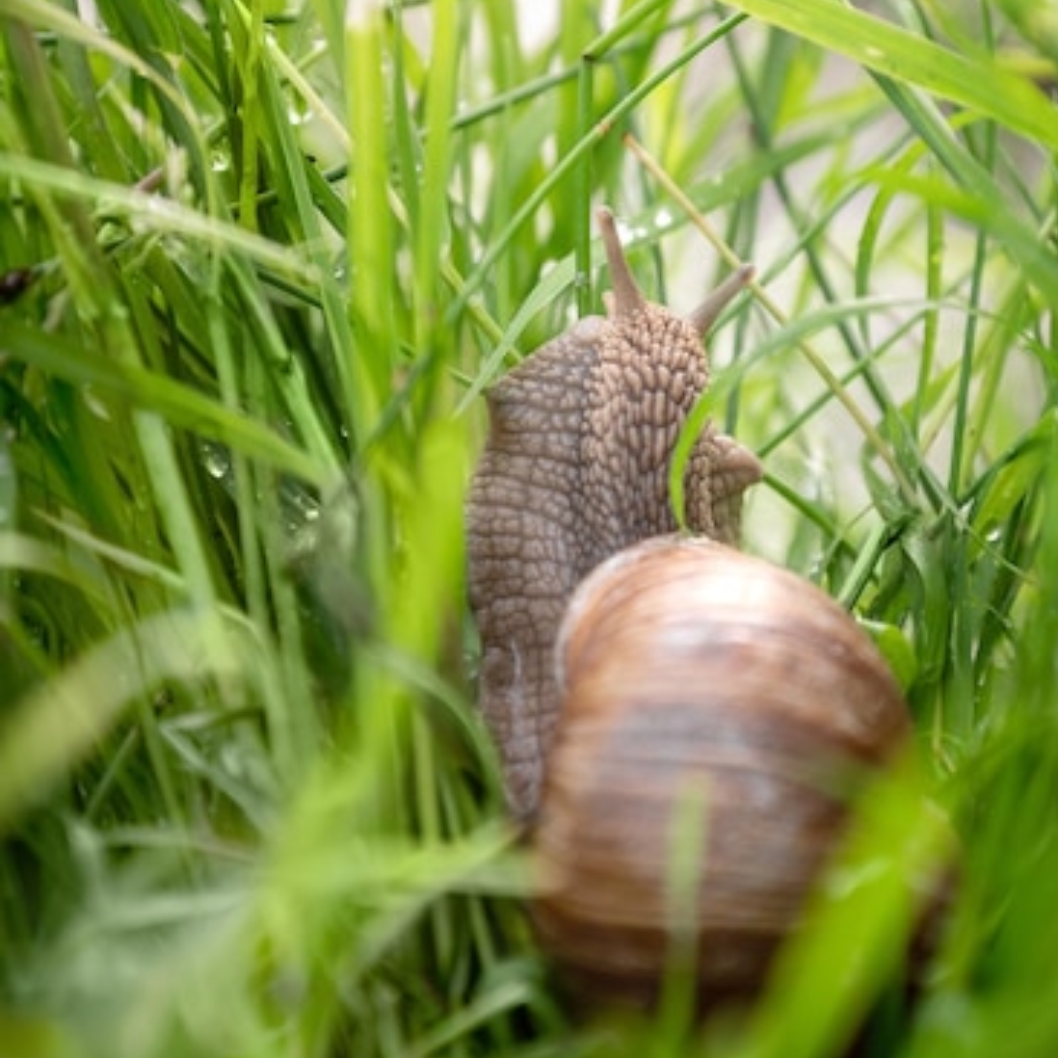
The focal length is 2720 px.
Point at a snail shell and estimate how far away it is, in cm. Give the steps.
Position in the image: (698, 764)
Endpoints: (628, 1001), (761, 562)
Size in the image = √((761 - 628)² + (1001 - 562)²) = 459 px
Actual size ≈ 3.7 cm
Distance = focal length · actual size / size in the image = 2720 · 3.7 / 459 = 21.9 cm
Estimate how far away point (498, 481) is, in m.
0.28
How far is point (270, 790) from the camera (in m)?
0.21
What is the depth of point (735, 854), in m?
0.21
